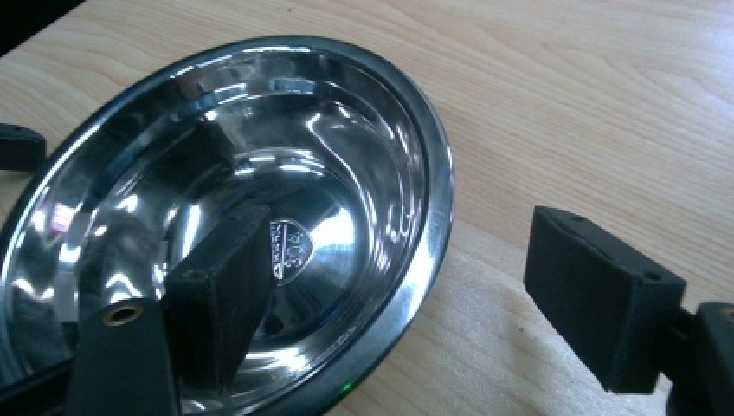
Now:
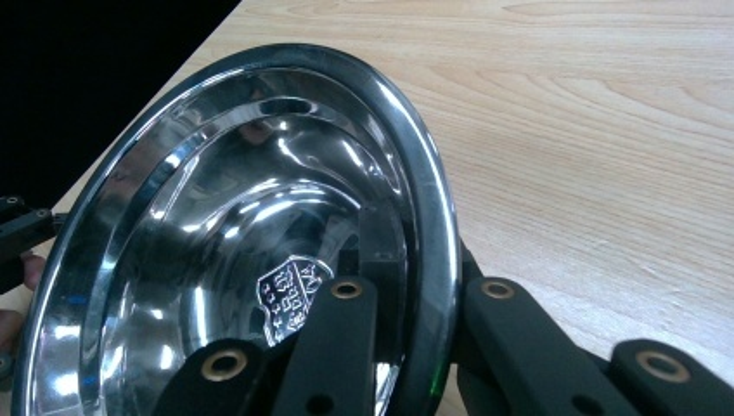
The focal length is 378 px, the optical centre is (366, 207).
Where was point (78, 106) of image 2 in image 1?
out of view
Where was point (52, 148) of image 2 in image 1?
out of view
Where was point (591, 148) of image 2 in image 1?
[689, 152]
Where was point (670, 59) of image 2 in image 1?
out of view
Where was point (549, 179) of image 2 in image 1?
[641, 180]
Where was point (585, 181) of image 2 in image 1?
[686, 189]
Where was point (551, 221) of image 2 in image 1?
[648, 229]
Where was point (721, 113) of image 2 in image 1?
out of view
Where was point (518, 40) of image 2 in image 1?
[591, 18]
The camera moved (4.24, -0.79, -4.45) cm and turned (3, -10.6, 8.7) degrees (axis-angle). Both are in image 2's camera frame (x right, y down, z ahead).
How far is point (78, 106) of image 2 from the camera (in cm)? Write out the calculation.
In image 1: out of view, so can't triangulate
Estimated depth: about 47.3 cm
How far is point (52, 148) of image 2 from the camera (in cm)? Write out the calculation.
In image 1: out of view, so can't triangulate
Estimated depth: about 47.7 cm
